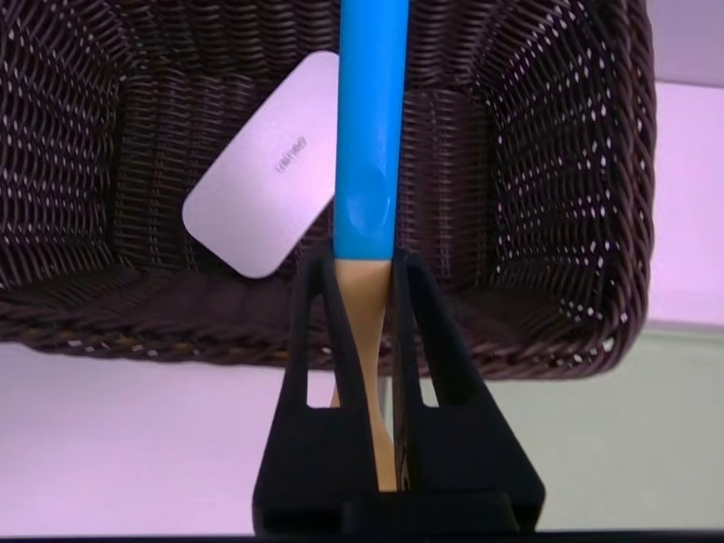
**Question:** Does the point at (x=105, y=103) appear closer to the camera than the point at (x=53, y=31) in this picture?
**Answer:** No

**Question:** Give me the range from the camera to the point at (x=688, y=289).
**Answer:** About 32.0 centimetres

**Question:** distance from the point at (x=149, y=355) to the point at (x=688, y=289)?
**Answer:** About 31.9 centimetres

